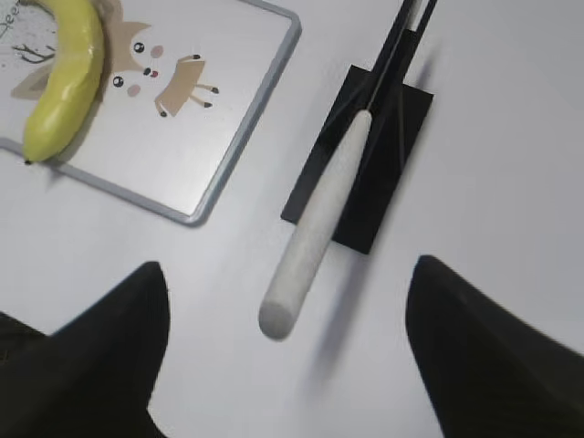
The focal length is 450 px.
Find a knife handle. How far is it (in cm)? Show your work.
Pixel: (315, 229)
Opposite edges: (268, 336), (365, 110)
Span in pixels = sqrt((365 - 268)**2 + (336 - 110)**2) = 246 px
Real span ~ 12.9 cm
Distance from the camera = focal length * real span / span in pixels = 450 * 12.9 / 246 = 23.6 cm
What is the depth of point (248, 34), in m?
0.404
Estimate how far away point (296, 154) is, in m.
0.380
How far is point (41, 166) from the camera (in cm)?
37.9
